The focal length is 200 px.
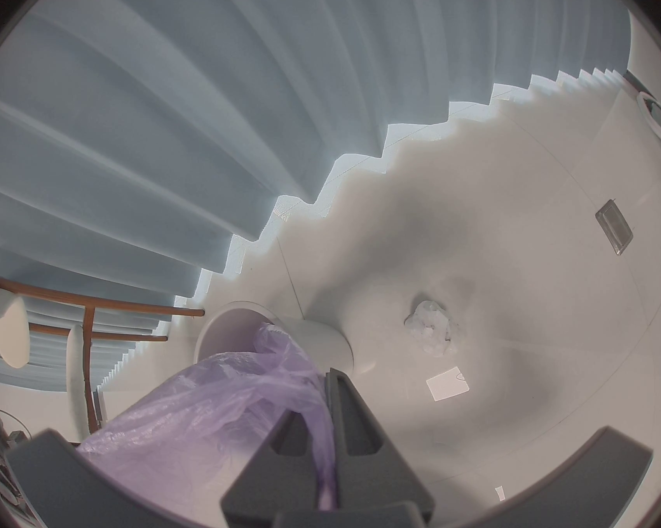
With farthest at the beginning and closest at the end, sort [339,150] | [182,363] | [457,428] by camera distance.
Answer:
[182,363] → [339,150] → [457,428]

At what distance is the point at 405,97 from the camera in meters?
0.392

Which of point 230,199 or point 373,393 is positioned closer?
point 373,393

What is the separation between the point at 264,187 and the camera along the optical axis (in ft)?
1.738

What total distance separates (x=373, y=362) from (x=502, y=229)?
39.7cm

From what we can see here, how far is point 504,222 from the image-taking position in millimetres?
346

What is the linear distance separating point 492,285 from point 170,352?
44.90 inches

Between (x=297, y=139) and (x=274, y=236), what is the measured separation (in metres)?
0.293

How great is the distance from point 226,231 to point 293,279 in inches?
11.57

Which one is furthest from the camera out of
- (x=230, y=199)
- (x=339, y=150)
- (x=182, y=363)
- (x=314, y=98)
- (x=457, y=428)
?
(x=182, y=363)

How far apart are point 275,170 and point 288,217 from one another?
0.604 feet

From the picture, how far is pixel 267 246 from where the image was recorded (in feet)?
1.962

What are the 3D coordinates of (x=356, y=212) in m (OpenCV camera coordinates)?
(0.066, -0.132, 0.503)

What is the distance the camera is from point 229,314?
0.269 meters

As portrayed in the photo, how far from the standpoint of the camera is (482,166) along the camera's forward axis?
0.393 m

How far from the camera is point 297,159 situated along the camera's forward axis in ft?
1.360

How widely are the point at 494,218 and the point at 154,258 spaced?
3.067 feet

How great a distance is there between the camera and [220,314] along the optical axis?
0.270 m

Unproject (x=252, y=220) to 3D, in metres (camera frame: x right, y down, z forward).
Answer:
(-0.214, -0.122, 0.527)

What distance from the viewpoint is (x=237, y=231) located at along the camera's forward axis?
515 mm

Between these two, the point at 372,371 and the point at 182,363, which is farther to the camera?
the point at 182,363

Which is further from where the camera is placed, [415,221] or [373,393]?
[415,221]

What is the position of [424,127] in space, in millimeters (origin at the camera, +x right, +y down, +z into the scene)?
(271, -396, 487)
